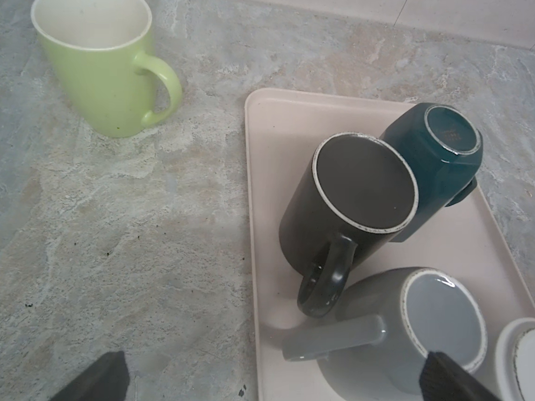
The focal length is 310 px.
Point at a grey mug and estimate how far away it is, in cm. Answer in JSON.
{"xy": [408, 312], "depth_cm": 16.7}
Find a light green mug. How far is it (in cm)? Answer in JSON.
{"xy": [90, 18], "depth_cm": 26.9}
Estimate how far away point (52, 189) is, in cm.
26.6
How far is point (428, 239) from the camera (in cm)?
31.6
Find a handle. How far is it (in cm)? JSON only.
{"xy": [309, 343], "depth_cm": 19.4}
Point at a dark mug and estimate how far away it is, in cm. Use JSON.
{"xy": [352, 205], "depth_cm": 20.2}
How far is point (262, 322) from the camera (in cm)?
24.6
